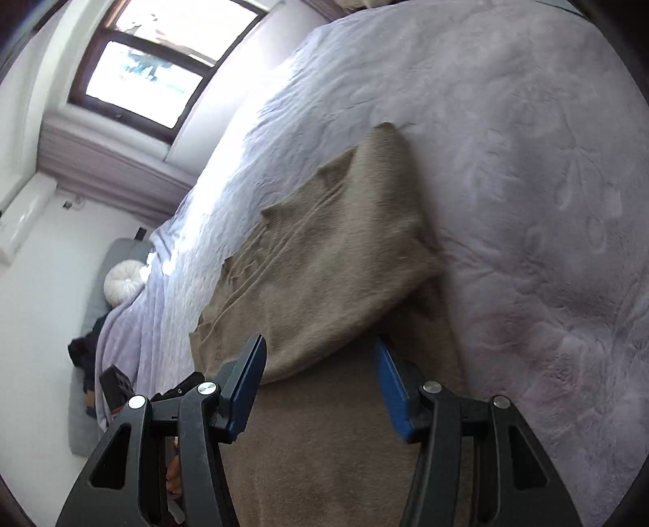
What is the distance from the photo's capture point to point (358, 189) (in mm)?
189

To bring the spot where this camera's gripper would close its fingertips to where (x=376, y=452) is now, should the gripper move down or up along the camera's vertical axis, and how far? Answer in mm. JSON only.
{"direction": "down", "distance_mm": 65}

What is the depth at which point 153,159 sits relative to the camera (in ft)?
5.449

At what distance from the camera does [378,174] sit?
0.176 m

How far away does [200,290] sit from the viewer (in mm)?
558

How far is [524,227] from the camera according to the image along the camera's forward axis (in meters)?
0.096

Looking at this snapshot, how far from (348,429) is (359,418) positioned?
0.037ft

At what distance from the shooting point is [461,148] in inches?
5.67

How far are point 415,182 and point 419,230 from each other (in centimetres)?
5.1

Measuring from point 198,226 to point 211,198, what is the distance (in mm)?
128

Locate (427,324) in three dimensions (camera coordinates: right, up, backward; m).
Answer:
(0.063, -0.027, -0.131)

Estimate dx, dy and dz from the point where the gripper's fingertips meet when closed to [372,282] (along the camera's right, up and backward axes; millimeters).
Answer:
(32, 33, -17)

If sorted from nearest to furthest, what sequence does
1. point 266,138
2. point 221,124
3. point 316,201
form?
point 316,201 → point 266,138 → point 221,124

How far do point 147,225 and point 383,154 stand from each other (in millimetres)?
2719

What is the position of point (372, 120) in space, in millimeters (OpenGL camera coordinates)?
(63, 177, -236)

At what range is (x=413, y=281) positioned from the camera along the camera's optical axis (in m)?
0.131

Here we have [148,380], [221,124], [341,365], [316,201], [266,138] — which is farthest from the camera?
[221,124]

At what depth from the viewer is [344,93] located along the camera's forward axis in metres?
0.291

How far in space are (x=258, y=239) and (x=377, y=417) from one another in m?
0.288

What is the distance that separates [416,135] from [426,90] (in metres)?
0.060

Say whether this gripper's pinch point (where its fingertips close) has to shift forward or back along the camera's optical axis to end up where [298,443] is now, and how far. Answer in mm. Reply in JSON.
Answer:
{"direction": "forward", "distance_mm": 32}

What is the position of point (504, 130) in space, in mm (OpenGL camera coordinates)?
(125, 99, -109)

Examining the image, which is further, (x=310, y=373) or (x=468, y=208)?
(x=310, y=373)

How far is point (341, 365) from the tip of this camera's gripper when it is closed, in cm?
4.8

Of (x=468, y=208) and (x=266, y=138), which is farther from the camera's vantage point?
(x=266, y=138)

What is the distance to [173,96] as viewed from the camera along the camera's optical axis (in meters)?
1.460

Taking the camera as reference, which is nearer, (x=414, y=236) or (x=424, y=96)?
(x=414, y=236)
